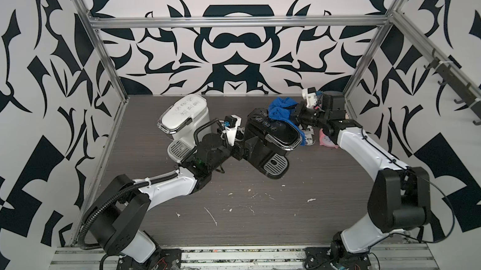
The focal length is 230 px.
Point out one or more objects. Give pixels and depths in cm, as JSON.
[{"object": "aluminium cage frame", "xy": [388, 20], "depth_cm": 92.0}]
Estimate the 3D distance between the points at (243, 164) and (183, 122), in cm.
32.1
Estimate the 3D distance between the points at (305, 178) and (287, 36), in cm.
60.0
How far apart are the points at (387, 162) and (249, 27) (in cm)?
72.0
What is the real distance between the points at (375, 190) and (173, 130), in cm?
60.1
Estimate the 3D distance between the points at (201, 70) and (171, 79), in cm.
16.4
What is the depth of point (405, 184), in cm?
50.2
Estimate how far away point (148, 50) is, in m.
1.06
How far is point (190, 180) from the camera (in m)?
0.60
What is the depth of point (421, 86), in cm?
80.3
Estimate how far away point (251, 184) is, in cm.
92.0
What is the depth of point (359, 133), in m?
0.61
